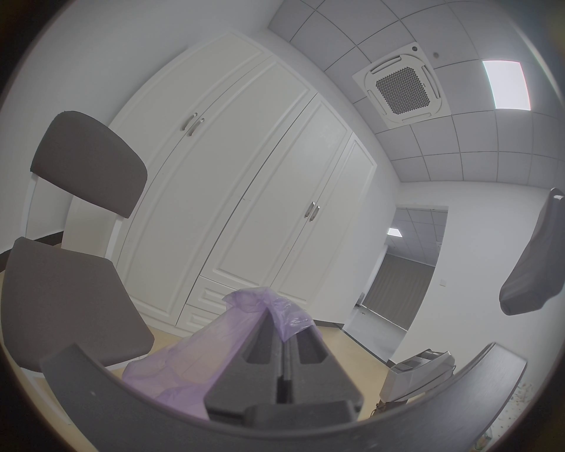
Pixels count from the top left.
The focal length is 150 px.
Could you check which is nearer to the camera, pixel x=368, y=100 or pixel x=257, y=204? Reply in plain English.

Between pixel x=368, y=100 and pixel x=257, y=204, the one that comes first in depth is pixel x=257, y=204.

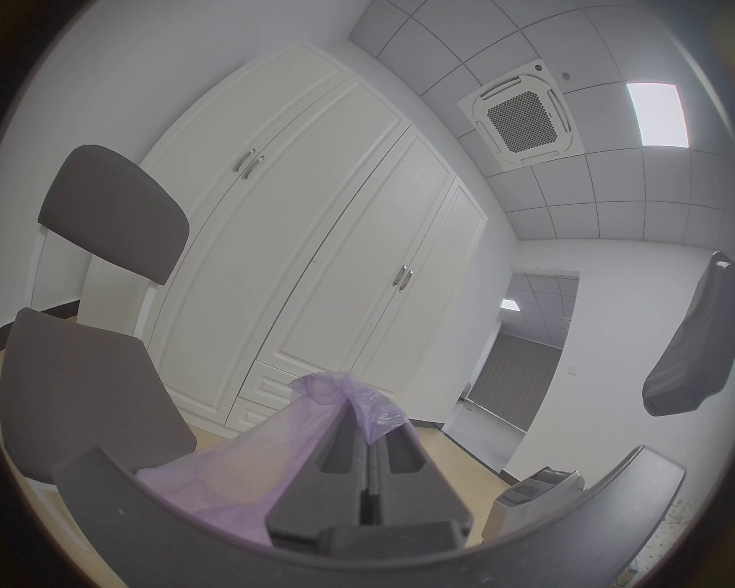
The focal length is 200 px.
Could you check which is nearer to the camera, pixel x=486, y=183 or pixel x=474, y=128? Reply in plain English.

Between pixel x=486, y=183 and pixel x=474, y=128, the one that comes first in depth is pixel x=474, y=128.

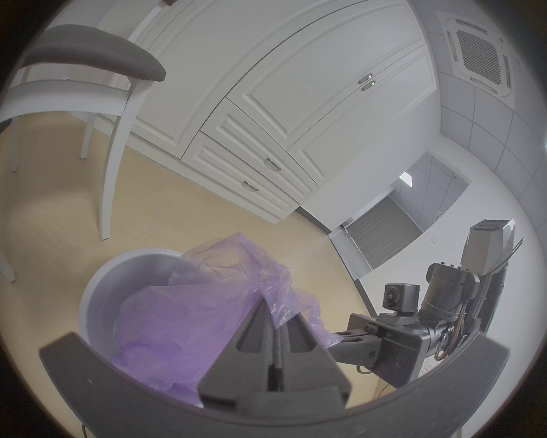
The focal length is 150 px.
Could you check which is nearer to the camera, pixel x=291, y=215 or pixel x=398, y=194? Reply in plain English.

Between pixel x=291, y=215 and pixel x=398, y=194, the one that comes first in depth is pixel x=291, y=215.

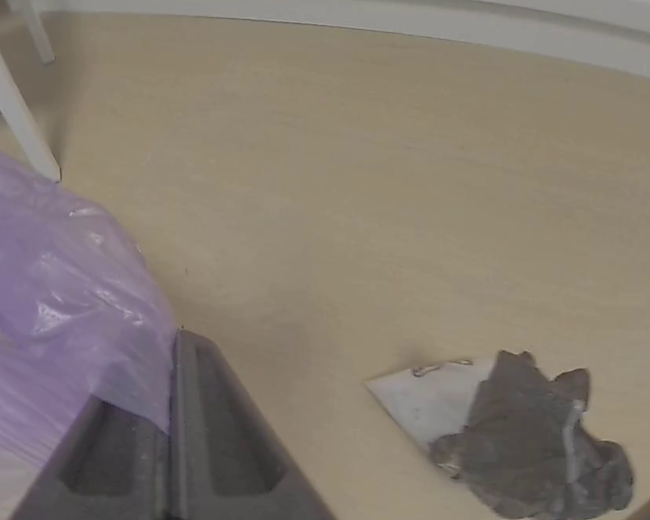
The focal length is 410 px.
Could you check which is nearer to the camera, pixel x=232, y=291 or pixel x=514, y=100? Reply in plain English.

Between pixel x=232, y=291 and pixel x=514, y=100, the one that comes first in depth is pixel x=232, y=291.

